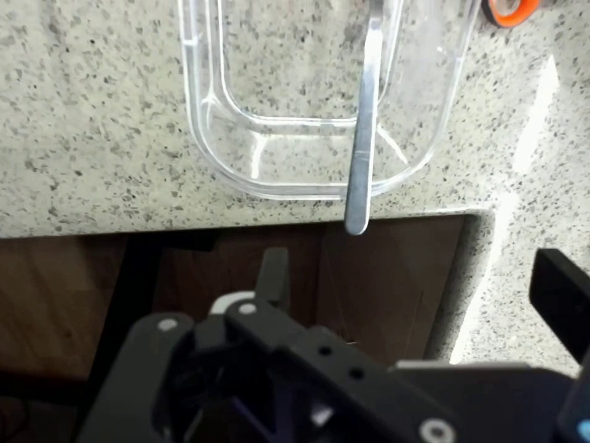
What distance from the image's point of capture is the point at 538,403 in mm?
82

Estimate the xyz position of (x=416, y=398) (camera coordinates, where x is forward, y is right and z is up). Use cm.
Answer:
(7.5, 2.0, -3.0)

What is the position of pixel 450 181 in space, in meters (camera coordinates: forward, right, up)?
(0.318, 0.112, 0.029)

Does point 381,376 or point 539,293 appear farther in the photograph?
point 539,293

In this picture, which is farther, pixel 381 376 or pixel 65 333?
pixel 65 333

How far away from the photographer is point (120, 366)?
0.316 ft

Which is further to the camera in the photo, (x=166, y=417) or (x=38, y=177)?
(x=38, y=177)

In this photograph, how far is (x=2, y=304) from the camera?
144.1cm

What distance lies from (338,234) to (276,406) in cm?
97.4

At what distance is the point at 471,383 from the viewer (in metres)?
0.089

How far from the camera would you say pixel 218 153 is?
0.941 feet

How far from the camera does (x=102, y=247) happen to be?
1.354m

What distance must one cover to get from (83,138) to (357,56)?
0.545 feet

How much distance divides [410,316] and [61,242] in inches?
43.45

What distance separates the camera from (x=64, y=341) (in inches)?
61.50

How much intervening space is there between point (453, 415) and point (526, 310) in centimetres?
40.1

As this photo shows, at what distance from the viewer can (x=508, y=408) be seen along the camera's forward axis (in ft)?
0.268
